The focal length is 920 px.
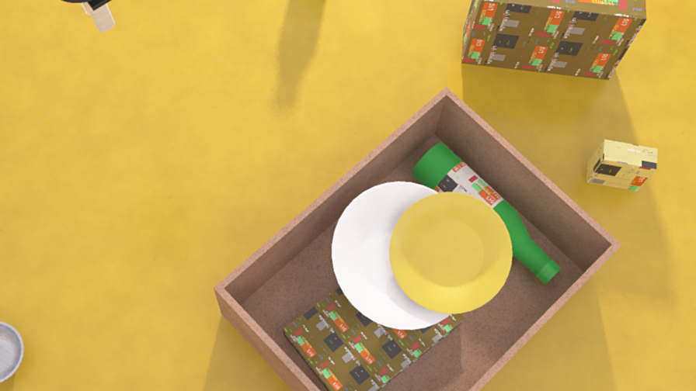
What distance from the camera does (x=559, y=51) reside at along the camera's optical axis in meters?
1.297

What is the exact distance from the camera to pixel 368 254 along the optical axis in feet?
3.707

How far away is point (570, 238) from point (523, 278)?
0.271 ft

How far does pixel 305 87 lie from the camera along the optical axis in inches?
52.22

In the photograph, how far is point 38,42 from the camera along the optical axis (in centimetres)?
133.3

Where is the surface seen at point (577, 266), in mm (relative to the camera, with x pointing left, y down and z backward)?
(-310, 96, -1239)

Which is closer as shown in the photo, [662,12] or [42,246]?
[42,246]

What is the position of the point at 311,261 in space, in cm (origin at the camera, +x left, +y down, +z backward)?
(4.8, 8.9, -122.4)

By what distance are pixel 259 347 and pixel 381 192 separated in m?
0.242

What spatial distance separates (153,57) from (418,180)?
1.394 feet

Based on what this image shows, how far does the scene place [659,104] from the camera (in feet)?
4.410

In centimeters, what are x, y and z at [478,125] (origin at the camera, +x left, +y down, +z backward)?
(-16.9, -9.1, -118.5)

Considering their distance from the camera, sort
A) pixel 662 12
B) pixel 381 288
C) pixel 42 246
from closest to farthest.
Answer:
pixel 381 288 < pixel 42 246 < pixel 662 12

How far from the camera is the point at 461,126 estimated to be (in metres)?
1.225

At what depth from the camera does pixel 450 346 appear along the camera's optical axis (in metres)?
1.189

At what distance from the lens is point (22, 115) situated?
128.7 cm

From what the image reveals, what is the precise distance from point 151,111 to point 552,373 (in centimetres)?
65.5

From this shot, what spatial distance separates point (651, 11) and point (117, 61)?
31.74 inches

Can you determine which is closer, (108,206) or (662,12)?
(108,206)

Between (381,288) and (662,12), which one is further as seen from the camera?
(662,12)

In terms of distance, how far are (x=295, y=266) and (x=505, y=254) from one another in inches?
11.08

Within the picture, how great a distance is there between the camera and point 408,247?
3.723 ft

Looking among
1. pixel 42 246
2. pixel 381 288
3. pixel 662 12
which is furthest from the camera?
pixel 662 12
